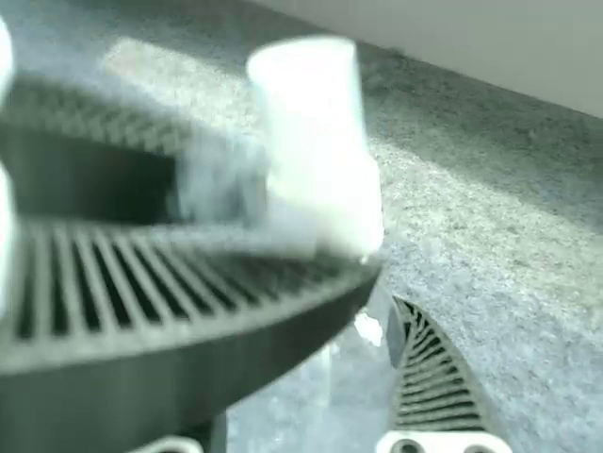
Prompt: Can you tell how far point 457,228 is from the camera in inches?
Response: Around 10.5 inches

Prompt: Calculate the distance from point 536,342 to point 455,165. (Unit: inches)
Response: Around 5.7 inches

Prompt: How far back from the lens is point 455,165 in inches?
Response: Around 12.4 inches

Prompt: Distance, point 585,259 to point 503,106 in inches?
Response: Around 7.1 inches

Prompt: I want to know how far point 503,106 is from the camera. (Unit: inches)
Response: Around 15.1 inches

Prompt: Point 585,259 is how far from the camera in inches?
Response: Around 10.0 inches

